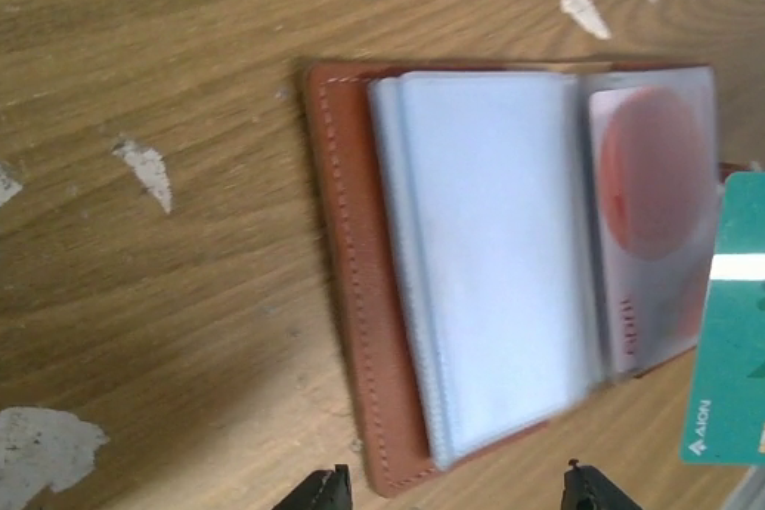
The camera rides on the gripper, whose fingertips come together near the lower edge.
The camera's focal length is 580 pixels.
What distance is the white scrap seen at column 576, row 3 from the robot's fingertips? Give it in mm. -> 153 millimeters.
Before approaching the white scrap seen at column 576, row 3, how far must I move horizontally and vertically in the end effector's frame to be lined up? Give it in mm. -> 37 millimeters to the right, 77 millimeters up.
